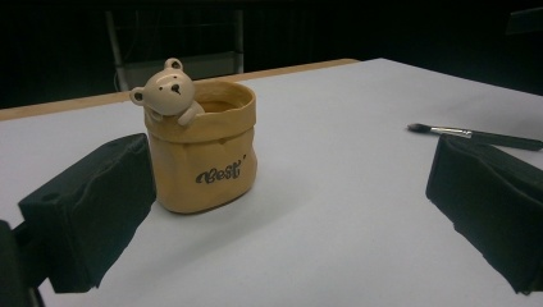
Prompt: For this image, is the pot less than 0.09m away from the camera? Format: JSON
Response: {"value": false}

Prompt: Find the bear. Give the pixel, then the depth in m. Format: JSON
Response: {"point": [168, 86], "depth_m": 0.151}

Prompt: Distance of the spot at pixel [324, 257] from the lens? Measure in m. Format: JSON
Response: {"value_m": 0.179}

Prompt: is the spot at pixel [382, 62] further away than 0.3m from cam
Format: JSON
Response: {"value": true}

